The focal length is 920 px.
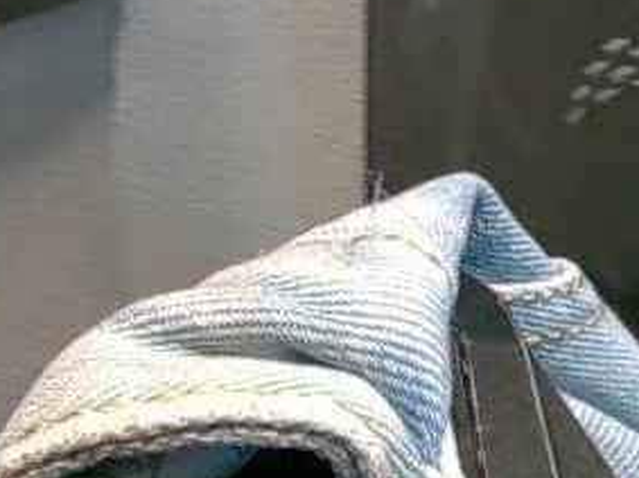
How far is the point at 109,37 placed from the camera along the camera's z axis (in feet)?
1.725

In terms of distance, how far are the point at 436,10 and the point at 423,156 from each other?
0.189ft

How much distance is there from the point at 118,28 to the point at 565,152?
0.288 metres

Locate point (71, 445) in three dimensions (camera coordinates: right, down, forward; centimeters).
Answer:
(-1.8, 1.5, 6.6)

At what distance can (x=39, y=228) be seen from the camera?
454mm

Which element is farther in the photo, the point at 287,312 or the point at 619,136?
the point at 619,136

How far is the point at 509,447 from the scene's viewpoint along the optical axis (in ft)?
0.251

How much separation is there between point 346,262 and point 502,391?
18 millimetres

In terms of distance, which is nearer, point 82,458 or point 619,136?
point 82,458

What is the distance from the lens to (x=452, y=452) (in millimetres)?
75

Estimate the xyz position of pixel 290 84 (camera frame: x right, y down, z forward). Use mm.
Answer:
(-18, -93, 546)

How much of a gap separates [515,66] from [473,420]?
0.291m

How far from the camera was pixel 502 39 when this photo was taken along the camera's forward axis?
0.349 metres

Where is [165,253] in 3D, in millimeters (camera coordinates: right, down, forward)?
(-101, 9, 595)

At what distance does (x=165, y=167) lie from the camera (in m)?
0.570

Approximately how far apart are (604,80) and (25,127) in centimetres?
26.1

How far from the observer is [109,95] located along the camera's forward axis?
536 mm

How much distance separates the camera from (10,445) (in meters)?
0.069

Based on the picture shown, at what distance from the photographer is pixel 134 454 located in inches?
2.67
